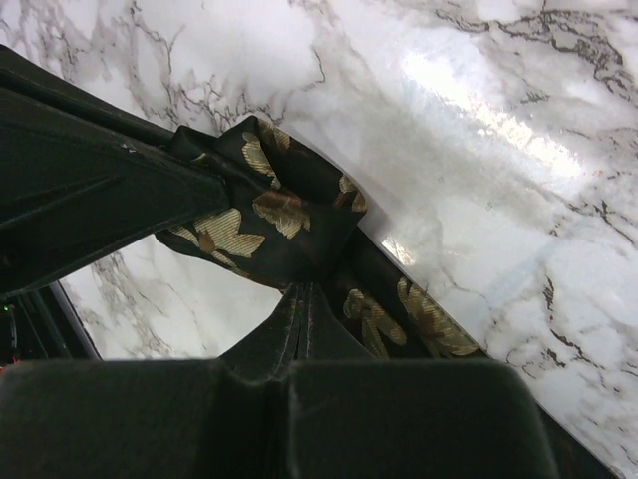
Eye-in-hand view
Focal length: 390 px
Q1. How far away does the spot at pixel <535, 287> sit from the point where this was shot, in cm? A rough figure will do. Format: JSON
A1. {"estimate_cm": 13}

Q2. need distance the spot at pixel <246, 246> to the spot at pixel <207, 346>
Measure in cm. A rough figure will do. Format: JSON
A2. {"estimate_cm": 10}

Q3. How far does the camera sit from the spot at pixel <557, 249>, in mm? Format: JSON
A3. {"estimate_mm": 125}

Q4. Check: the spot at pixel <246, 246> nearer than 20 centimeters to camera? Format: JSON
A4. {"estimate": true}

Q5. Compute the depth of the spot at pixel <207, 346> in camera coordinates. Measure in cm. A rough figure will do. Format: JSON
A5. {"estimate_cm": 22}

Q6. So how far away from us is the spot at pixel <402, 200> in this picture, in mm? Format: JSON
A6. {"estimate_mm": 153}

